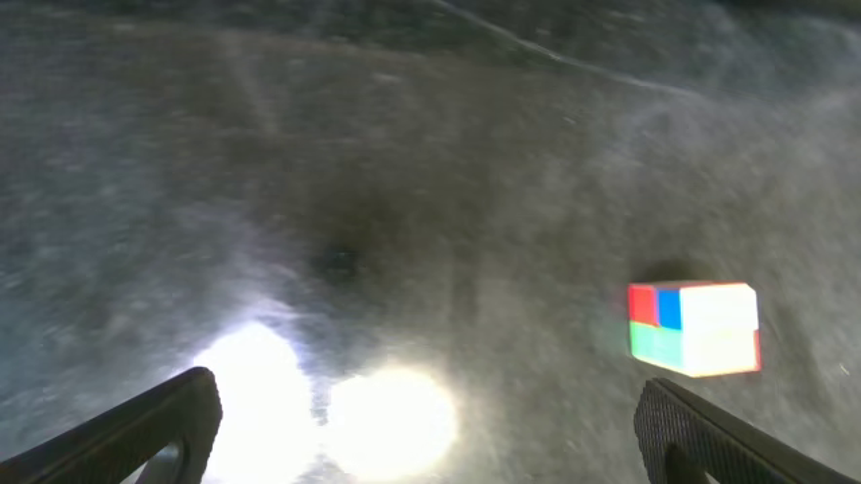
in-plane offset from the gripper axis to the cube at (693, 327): right: 15.5cm and down: 9.2cm
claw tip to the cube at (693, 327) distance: 22.6cm
